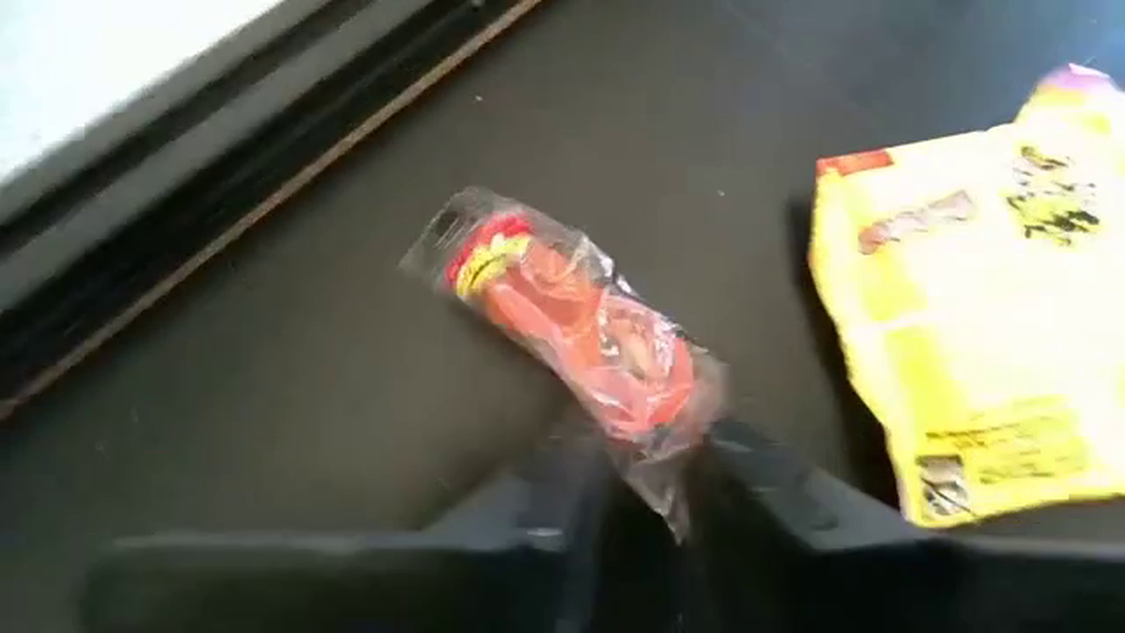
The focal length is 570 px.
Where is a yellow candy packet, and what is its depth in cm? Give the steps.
Location: (967, 317)
Opposite edges: (966, 134), (966, 523)
Size in pixels = 523 − 134 = 389 px
Actual size ≈ 8.0 cm
Distance = focal length × actual size / size in pixels = 570 × 8.0 / 389 = 11.7 cm
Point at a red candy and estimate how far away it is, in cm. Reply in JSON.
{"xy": [572, 326], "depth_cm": 10.5}
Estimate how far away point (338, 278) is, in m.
0.114
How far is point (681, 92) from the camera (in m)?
0.136
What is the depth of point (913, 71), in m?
0.147
